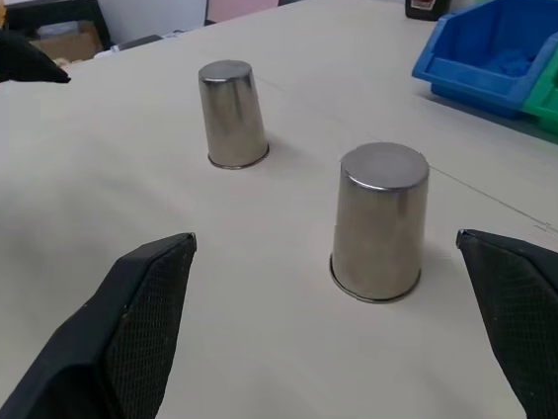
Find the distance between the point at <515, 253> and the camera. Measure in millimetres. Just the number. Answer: 77
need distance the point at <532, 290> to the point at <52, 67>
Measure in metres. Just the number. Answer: 0.303
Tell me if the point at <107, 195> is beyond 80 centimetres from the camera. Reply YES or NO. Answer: NO
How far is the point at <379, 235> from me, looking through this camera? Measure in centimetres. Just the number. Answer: 20.8
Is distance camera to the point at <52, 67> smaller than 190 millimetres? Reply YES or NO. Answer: NO
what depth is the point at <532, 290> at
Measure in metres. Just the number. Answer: 0.071
